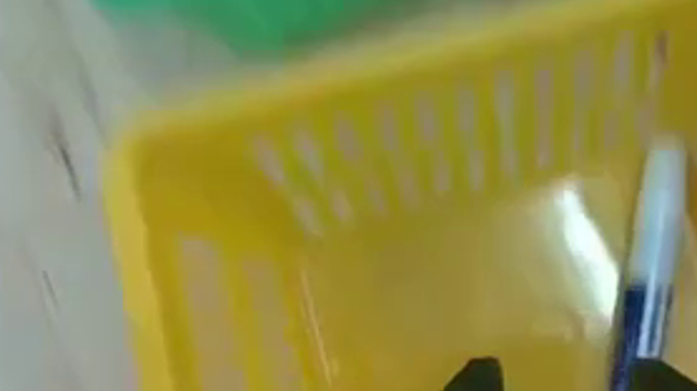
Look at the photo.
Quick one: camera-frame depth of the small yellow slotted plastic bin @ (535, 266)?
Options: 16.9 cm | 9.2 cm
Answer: 16.9 cm
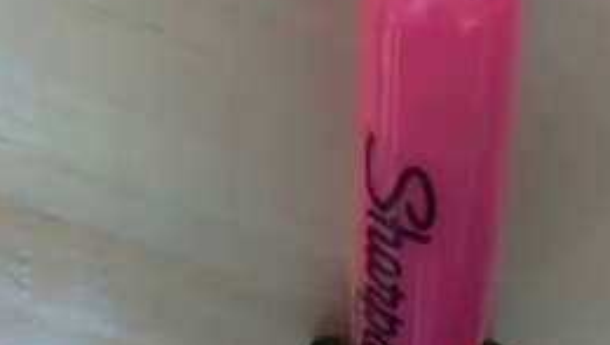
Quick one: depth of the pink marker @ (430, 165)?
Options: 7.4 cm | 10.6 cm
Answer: 7.4 cm
